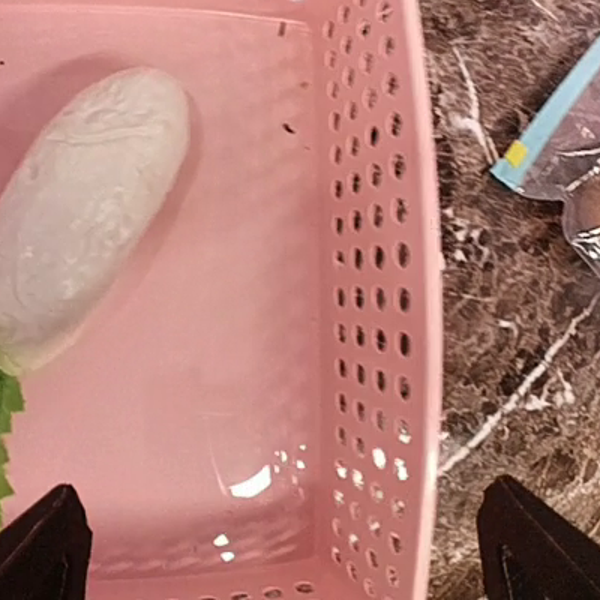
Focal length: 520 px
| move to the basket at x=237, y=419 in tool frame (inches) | 0.7 to the left, 2.8 down, 4.1 forward |
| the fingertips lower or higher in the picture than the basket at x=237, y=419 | lower |
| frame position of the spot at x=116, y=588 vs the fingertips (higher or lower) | lower |
